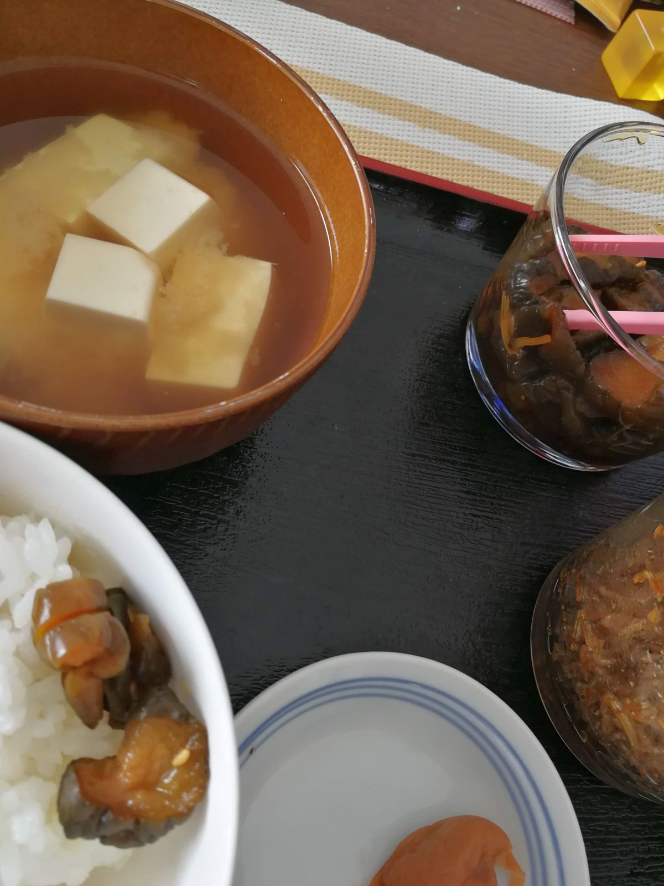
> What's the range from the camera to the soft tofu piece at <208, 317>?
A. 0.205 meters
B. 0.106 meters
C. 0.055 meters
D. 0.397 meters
A
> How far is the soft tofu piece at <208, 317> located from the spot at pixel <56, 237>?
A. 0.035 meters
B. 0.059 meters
A
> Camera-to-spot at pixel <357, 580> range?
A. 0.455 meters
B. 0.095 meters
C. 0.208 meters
C
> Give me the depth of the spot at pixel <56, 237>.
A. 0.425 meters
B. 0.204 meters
B
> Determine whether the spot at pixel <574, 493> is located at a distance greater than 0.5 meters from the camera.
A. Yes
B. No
B
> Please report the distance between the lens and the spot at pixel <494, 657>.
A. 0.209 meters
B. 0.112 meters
A
